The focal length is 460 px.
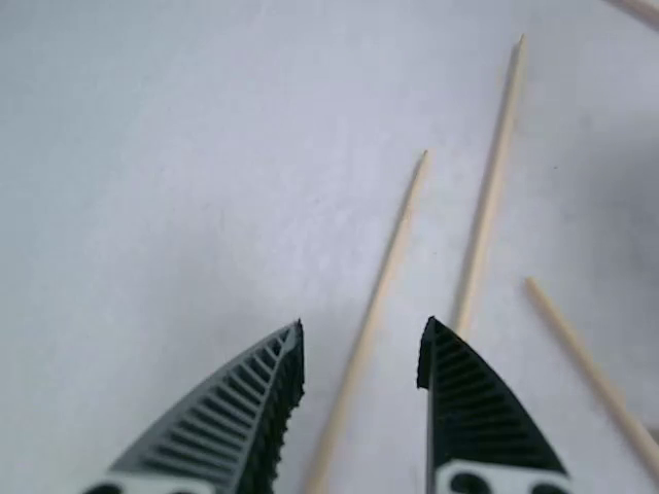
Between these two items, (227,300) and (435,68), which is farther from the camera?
(435,68)

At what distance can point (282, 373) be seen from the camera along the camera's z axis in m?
0.11

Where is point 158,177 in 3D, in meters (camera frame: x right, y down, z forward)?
(-0.099, -0.040, 0.267)

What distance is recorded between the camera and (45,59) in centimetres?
36.2

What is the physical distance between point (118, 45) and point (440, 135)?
0.26 m

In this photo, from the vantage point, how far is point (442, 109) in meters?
0.24

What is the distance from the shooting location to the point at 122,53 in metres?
0.34

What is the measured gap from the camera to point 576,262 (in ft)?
0.60

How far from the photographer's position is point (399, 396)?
7.00 inches

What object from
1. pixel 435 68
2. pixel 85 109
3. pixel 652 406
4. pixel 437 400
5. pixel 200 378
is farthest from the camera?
pixel 85 109

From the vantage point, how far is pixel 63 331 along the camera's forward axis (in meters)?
0.23

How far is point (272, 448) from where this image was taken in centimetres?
9.4

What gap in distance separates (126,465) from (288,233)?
155 mm

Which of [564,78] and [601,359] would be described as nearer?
[601,359]

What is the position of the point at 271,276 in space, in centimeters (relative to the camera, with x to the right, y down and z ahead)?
(-2.8, 1.3, 21.7)

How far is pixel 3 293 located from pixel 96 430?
10.9 centimetres

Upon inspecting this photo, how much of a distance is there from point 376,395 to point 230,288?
0.280 feet

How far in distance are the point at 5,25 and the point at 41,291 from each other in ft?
1.00

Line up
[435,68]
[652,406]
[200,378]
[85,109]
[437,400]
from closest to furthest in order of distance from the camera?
[437,400] < [652,406] < [200,378] < [435,68] < [85,109]

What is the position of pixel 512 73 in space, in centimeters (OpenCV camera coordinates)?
(9.1, -8.8, 23.4)

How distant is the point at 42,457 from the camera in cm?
20.5

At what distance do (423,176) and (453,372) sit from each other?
0.428 ft

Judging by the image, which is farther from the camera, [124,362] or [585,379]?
[124,362]
